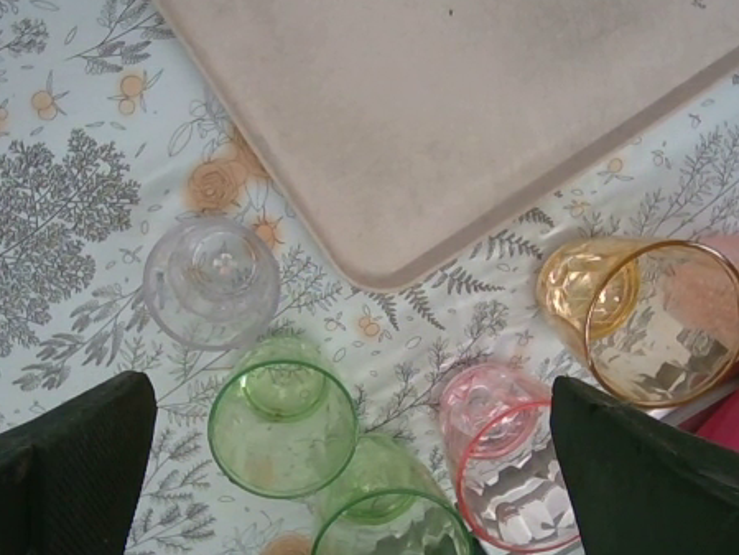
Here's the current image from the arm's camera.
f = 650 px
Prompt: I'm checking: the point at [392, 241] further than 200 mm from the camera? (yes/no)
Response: yes

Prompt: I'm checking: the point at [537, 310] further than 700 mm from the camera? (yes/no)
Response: no

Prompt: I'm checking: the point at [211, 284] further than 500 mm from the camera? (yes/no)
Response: no

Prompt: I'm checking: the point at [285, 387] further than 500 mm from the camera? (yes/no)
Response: no

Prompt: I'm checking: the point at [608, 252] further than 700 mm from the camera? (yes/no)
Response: no

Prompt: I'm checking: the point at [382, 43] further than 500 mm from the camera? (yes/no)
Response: no

